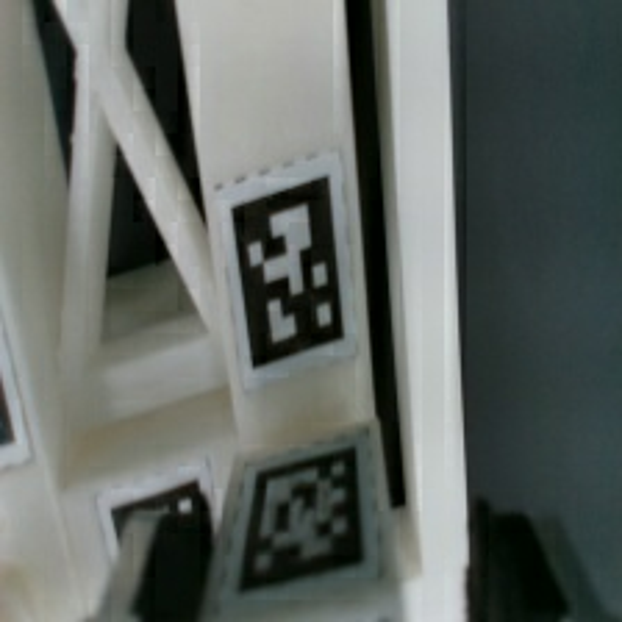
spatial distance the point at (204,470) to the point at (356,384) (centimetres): 4
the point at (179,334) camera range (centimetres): 10
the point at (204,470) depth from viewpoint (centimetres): 10
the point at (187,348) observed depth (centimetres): 10
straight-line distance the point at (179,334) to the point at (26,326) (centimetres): 3
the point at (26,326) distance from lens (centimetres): 9
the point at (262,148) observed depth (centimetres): 9
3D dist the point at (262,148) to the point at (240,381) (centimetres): 3
